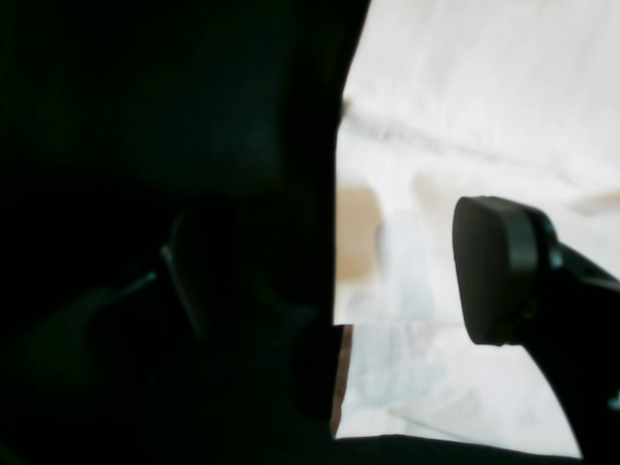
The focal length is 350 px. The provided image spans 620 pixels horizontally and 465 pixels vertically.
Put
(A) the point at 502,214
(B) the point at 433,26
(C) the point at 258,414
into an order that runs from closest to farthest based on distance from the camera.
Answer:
(A) the point at 502,214, (B) the point at 433,26, (C) the point at 258,414

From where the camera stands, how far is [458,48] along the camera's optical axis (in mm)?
129

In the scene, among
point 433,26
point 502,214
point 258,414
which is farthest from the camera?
point 258,414

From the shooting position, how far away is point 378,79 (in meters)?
0.132

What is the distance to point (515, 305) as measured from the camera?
0.223 ft

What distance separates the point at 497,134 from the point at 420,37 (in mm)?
49

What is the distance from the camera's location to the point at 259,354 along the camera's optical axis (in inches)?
7.13

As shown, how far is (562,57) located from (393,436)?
0.634ft

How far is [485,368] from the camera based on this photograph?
0.514 ft

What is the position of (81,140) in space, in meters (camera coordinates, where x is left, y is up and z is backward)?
(0.098, 0.040, -0.165)

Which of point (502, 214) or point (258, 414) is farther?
point (258, 414)

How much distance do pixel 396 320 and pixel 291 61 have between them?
117 millimetres

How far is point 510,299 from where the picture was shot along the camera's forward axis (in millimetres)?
67

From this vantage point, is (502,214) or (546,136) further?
(546,136)

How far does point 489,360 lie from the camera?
0.156 meters

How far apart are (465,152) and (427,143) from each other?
16 millimetres

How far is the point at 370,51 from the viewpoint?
0.427 ft

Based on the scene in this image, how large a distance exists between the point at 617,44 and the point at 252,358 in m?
0.212

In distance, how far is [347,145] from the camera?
13.6 cm

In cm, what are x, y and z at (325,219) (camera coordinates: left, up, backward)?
(-0.8, 0.6, -15.9)

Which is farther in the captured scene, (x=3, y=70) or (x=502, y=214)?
(x=3, y=70)

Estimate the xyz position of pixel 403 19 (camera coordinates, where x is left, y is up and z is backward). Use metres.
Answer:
(-0.035, 0.079, -0.127)
